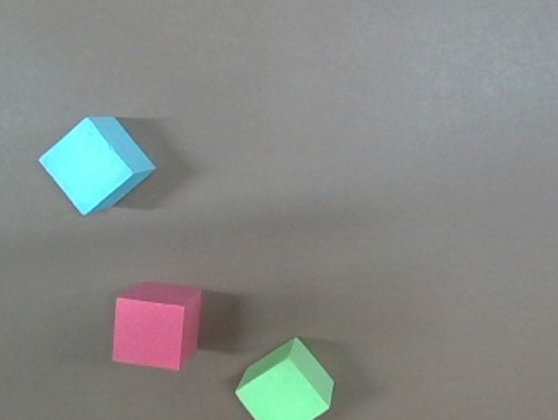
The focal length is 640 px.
Q: Judging from the image, how far is the green cube at (283, 389) from the spot at (328, 81)? Round it.
A: 28 centimetres
Q: What depth does the camera see the spot at (328, 81) at? Round it.
A: 58 centimetres
Q: What's the depth of the light blue cube at (96, 165) in this frame? Round it.
A: 56 centimetres
Q: Could you check if the green cube at (283, 389) is closer to the camera than 30 centimetres? (yes/no)
A: no
Q: Range to the red cube at (155, 325)? Round it.
A: 57 centimetres
Q: What's the depth of the spot at (112, 397) in this frame? Round it.
A: 65 centimetres
